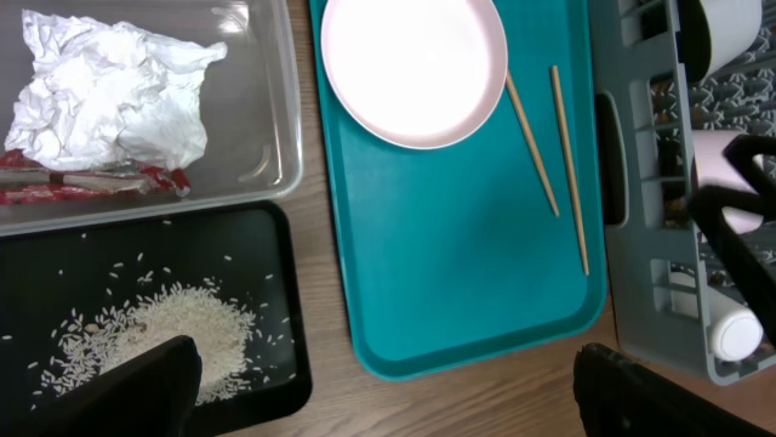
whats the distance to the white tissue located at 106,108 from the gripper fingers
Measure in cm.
29.8 cm from the fingertips.

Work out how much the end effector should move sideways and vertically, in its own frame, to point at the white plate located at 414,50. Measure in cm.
Shift 2.4 cm to the right and 5.1 cm up.

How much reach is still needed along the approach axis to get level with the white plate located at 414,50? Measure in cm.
Roughly 34.8 cm ahead of the tips.

